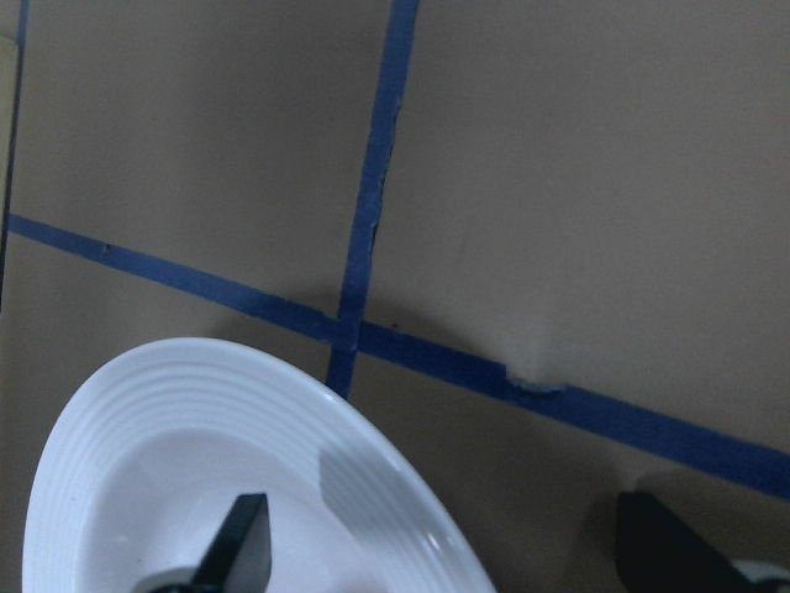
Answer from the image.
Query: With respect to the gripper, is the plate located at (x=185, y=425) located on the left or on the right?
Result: left
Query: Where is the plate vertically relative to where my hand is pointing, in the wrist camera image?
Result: 1.4 centimetres up
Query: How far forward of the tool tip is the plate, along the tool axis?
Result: roughly 2.8 centimetres
